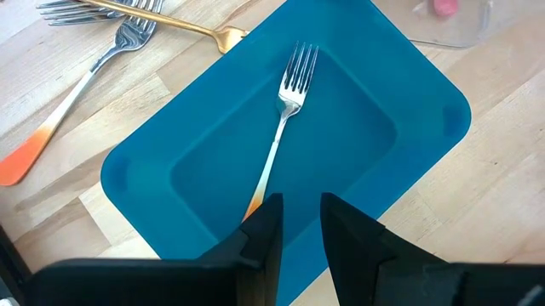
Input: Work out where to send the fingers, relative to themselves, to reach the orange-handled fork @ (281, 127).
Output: Left 6 mm, up 2 mm and forward 113 mm.
